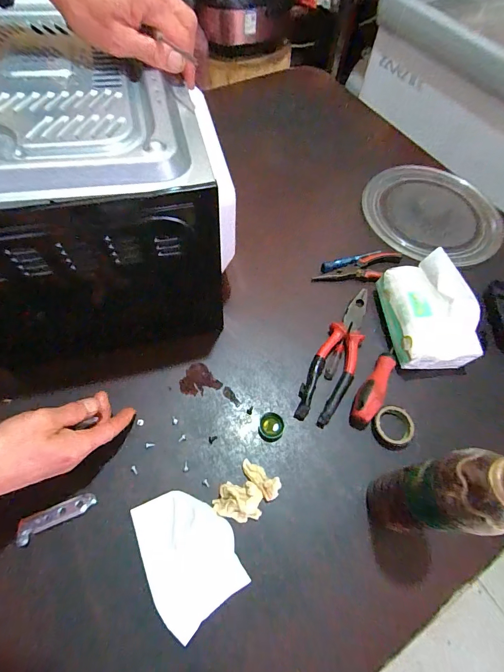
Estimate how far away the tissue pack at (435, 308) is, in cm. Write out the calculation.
Edges: (424, 257), (459, 368)
Physical size parallel to the image plane ≈ 16.0 cm
Size in the image = √((459 - 424)² + (368 - 257)²) = 116 px
Focal length ≈ 340 px
Depth = focal length · physical size / size in the image = 340 · 16.0 / 116 = 46.9 cm
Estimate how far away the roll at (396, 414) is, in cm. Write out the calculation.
Edges: (394, 405), (394, 447)
Physical size parallel to the image plane ≈ 5.3 cm
Size in the image = 447 - 405 = 42 px
Depth = focal length · physical size / size in the image = 340 · 5.3 / 42 = 42.9 cm
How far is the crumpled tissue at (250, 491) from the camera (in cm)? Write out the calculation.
Edges: (263, 468), (222, 517)
Physical size parallel to the image plane ≈ 7.2 cm
Size in the image = √((263 - 222)² + (517 - 468)²) = 64 px
Depth = focal length · physical size / size in the image = 340 · 7.2 / 64 = 38.2 cm
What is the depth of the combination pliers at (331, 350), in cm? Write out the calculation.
Edges: (367, 291), (301, 421)
Physical size parallel to the image plane ≈ 20.2 cm
Size in the image = √((367 - 301)² + (421 - 291)²) = 146 px
Depth = focal length · physical size / size in the image = 340 · 20.2 / 146 = 47.0 cm
